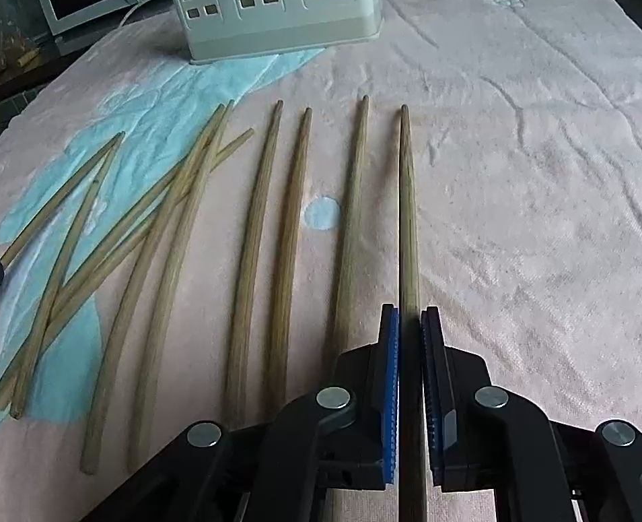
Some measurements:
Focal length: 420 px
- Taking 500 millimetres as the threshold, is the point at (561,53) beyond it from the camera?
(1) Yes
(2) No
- (2)
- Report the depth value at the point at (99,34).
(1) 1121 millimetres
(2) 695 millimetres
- (2)
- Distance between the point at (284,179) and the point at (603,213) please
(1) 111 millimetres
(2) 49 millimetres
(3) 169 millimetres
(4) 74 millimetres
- (3)
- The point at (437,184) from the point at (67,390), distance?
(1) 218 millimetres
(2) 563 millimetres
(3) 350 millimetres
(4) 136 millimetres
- (1)
